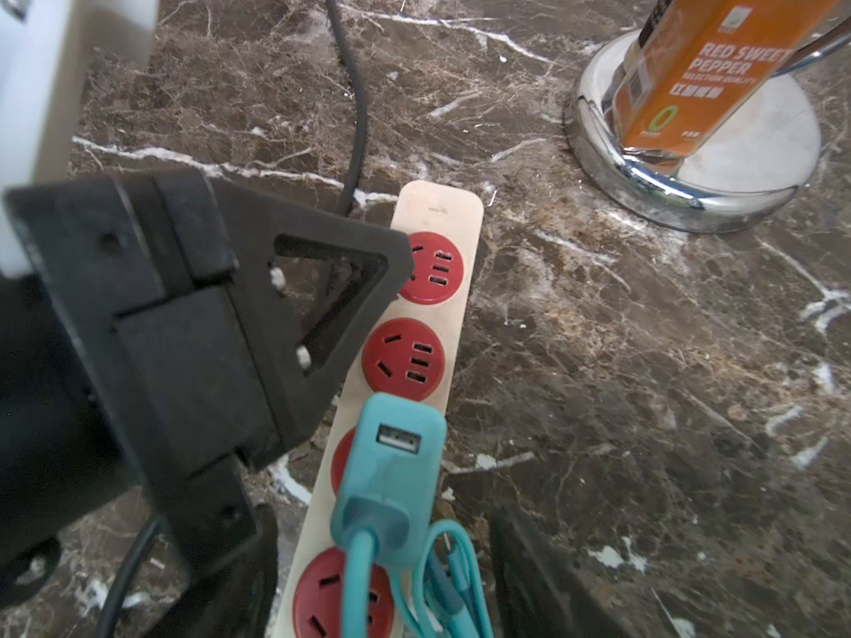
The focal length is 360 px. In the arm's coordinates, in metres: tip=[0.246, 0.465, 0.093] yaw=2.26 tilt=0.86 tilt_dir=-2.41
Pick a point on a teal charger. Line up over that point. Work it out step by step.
Teal charger: pixel (388, 468)
Where the gripper would land: (384, 520)
Error right in the picture ≈ 0.000 m
Error up in the picture ≈ 0.011 m
Picture right, in the arm's axes = (cos(yaw), sin(yaw)) = (cos(2.26), sin(2.26)) = (-0.636, 0.772)
Picture up, in the arm's axes = (-sin(yaw), cos(yaw)) = (-0.772, -0.636)
Move = error right · picture right + error up · picture up = 0.000 · (-0.636, 0.772) + 0.011 · (-0.772, -0.636) = (-0.008, -0.007) m
New position = tip + move = (0.246, 0.465) + (-0.008, -0.007) = (0.238, 0.458) m
Distance to move = √((-0.008)² + (-0.007)²) = 0.011 m
Lined up before the move (within 0.02 m)? 0.011 < 0.02, so yes
